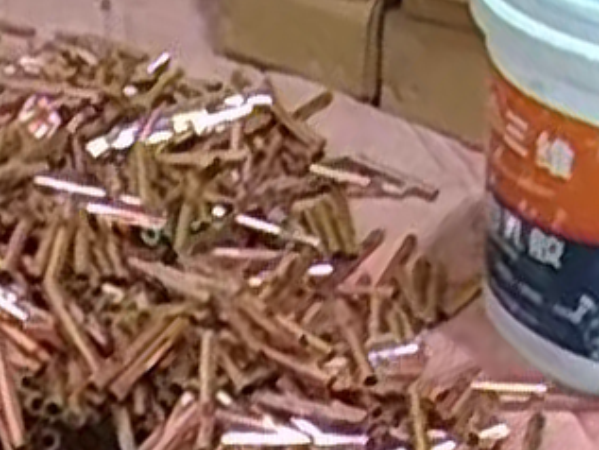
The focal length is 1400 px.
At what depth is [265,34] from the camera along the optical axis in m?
0.942

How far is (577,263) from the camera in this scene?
24.83 inches

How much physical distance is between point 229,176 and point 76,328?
0.186 meters

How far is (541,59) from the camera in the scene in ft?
1.930

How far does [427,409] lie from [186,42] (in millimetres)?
442

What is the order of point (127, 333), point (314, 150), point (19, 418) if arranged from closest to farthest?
point (19, 418) < point (127, 333) < point (314, 150)

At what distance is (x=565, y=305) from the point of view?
0.647 m

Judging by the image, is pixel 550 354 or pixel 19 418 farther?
pixel 550 354

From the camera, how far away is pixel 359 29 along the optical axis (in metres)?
0.897

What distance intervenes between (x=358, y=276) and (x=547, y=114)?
166 millimetres

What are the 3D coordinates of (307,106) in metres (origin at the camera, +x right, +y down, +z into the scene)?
(0.005, -0.074, 0.881)

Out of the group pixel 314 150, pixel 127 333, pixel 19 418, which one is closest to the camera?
pixel 19 418

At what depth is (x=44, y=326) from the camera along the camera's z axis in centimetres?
61.6

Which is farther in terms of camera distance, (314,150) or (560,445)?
(314,150)

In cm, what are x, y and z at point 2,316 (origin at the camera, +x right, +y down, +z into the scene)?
(-12.9, 4.0, 62.1)

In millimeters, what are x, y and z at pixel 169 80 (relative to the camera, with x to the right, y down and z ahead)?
(-79, -88, 852)

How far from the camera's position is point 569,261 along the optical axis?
63.3cm

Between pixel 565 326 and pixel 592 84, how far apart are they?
0.422 feet

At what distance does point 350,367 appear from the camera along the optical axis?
0.617 metres

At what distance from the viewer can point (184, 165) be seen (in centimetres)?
77.6

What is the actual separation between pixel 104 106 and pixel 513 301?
0.921 feet

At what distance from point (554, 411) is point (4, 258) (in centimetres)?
26.4

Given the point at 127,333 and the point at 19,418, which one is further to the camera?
the point at 127,333
